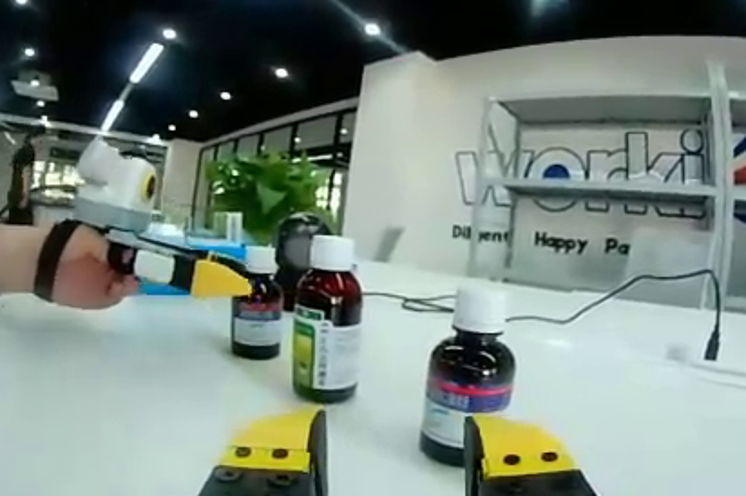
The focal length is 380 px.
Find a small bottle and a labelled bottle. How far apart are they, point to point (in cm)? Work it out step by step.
Small bottle: pixel (326, 315), depth ≈ 24.2 cm
Labelled bottle: pixel (258, 312), depth ≈ 31.0 cm
Gap across the image ≈ 7.9 cm
Depth gap = 31.0 - 24.2 = 6.8 cm
Total distance = √(gap across the image² + depth gap²) = √(7.9² + 6.8²) = 10.4 cm
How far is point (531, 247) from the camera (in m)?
2.72
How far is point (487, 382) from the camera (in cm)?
18.2
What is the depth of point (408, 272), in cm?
113.0
